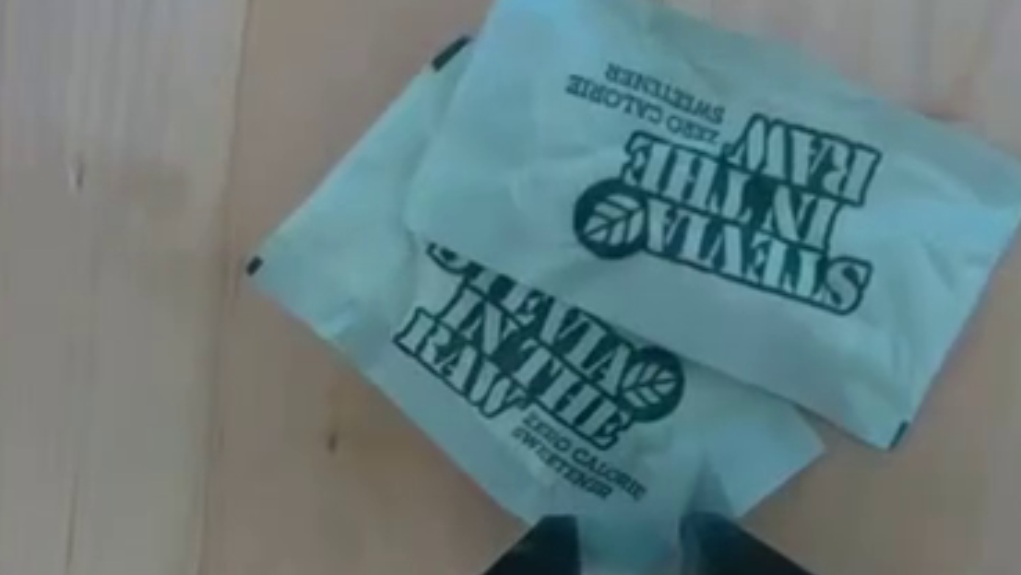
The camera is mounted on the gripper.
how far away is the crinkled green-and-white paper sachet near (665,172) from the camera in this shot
9.7 cm
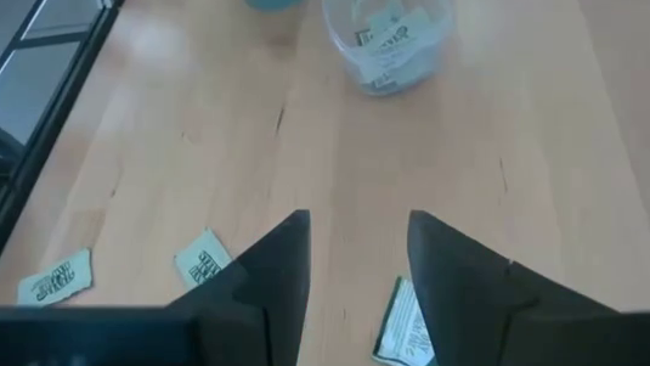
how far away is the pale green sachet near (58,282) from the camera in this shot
29.6 cm
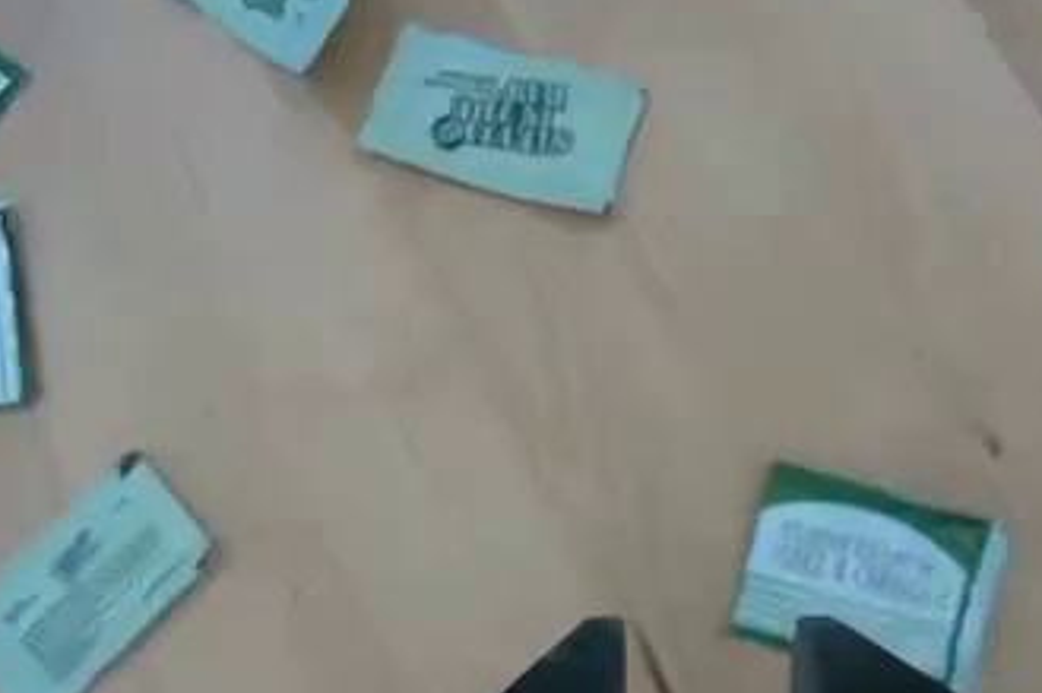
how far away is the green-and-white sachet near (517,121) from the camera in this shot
23.7 cm
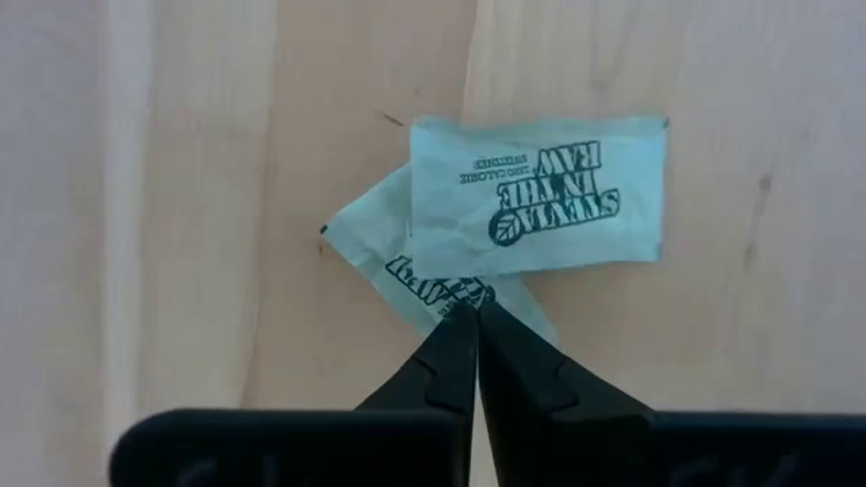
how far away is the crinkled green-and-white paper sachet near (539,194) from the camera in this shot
10.4 cm
